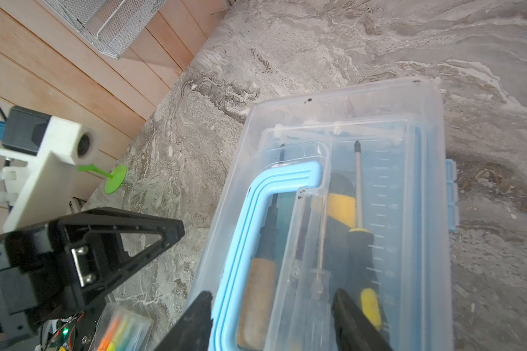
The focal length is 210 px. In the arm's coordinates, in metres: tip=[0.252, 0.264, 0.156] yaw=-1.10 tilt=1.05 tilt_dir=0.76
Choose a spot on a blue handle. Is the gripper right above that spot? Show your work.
Blue handle: at (242, 239)
Spot straight below the gripper: (333, 304)
Offset right in the picture ≈ -0.028 m
Offset up in the picture ≈ 0.035 m
Picture right, in the arm's axes = (cos(yaw), sin(yaw)) = (cos(-1.10), sin(-1.10)) = (0.454, -0.891)
Picture up, in the arm's axes = (-sin(yaw), cos(yaw)) = (0.891, 0.454)
Move = offset right · picture right + offset up · picture up = -0.028 · (0.454, -0.891) + 0.035 · (0.891, 0.454) = (0.018, 0.041) m
New position = tip + move = (0.252, 0.264) + (0.018, 0.041) = (0.270, 0.305) m
Length of the move = √(0.018² + 0.041²) = 0.045 m
Lined up (within 0.02 m)? 0.045 ≥ 0.02, so no
